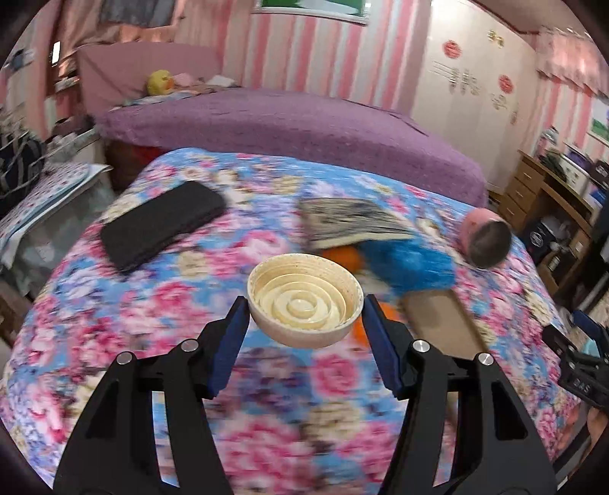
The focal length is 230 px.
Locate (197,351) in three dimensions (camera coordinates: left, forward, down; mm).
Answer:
(36, 68, 37)

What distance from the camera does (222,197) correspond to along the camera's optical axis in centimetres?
26.5

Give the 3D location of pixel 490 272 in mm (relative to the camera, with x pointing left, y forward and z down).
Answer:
(-262, 253, 42)

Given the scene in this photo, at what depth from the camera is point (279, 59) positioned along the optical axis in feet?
6.863

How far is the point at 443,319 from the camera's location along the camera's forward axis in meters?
0.187

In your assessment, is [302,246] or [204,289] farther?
[302,246]

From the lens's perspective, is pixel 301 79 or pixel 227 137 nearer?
pixel 227 137

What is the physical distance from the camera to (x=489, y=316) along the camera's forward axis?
7.62 inches

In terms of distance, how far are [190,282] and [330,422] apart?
0.154 meters

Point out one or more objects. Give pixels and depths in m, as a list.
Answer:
- patterned booklet [350, 221]: 0.215 m
- black case [160, 225]: 0.211 m
- cream ribbed bowl-shaped cup [303, 301]: 0.120 m

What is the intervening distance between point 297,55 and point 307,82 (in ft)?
1.210

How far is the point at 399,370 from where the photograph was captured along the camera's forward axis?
64 millimetres

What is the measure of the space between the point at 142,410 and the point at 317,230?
186 millimetres

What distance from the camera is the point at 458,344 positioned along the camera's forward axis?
0.166 m

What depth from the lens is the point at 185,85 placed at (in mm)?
1466

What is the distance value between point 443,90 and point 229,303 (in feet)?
8.204

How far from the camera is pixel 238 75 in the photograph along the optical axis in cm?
223.1

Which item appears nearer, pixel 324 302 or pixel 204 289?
pixel 324 302
